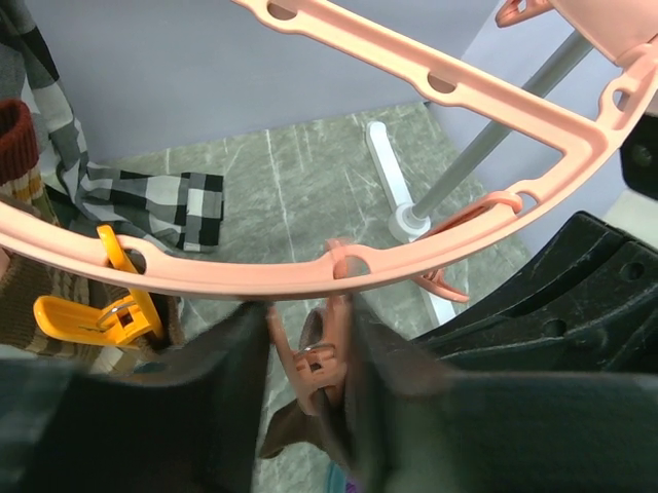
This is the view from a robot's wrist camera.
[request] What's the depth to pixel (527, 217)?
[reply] 12.5 cm
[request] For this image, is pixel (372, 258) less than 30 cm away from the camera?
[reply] yes
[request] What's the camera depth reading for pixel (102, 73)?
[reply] 41.7 cm
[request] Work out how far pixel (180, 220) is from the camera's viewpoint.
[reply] 50.3 cm
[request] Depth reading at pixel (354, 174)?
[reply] 62.9 cm
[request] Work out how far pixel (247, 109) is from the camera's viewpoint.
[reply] 56.4 cm
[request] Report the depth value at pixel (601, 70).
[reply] 53.0 cm
